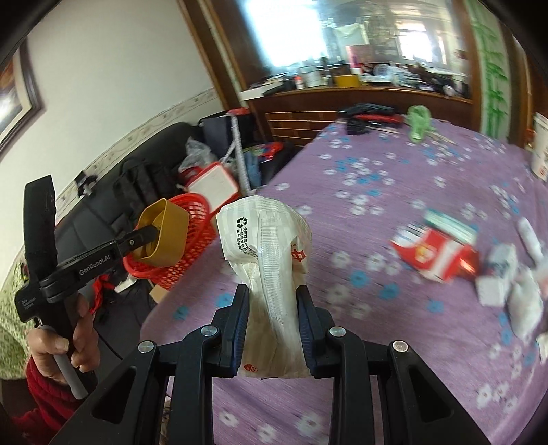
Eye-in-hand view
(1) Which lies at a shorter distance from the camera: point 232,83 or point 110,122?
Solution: point 110,122
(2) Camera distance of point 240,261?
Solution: 12.1 centimetres
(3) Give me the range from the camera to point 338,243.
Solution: 27.0 centimetres
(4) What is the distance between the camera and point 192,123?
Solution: 135.9 centimetres
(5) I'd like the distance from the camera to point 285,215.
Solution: 12.1 centimetres
